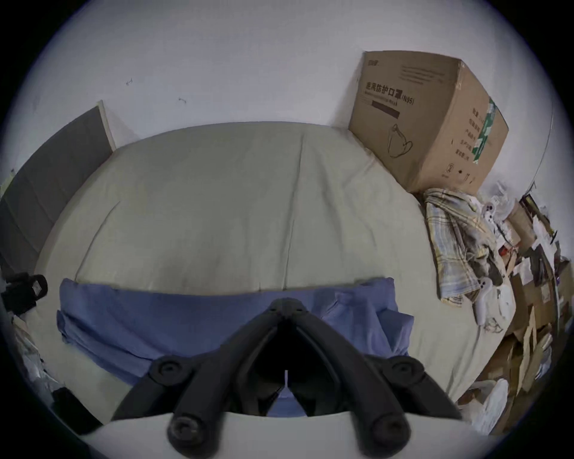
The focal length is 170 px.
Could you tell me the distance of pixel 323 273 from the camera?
26.3cm

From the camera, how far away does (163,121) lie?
2.160ft

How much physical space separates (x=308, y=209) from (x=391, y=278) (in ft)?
0.700

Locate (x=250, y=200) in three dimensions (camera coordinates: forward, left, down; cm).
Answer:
(35.5, 7.9, -6.2)

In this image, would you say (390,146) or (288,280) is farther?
(390,146)

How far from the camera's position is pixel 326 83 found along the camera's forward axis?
25.25 inches

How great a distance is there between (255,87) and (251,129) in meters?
0.255

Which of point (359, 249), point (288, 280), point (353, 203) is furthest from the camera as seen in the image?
point (353, 203)

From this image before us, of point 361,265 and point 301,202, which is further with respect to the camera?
point 301,202

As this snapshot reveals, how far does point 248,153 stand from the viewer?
50.0 cm

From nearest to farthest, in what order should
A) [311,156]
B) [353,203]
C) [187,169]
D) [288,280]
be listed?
[288,280] → [353,203] → [187,169] → [311,156]

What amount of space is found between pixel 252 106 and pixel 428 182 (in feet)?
2.815

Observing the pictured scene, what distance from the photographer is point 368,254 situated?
295 millimetres

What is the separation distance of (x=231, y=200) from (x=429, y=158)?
583 mm

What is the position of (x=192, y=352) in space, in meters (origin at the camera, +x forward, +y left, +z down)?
(0.154, 0.118, 0.153)

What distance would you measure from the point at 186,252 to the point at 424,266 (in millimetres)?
476

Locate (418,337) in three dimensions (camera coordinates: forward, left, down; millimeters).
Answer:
(194, -226, 186)

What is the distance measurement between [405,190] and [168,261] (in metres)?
0.671

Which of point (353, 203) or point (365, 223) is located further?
point (353, 203)

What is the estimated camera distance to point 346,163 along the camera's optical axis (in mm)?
515

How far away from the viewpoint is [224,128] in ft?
2.205

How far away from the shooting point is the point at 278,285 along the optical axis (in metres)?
0.245

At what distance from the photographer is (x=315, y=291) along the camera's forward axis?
23.6cm
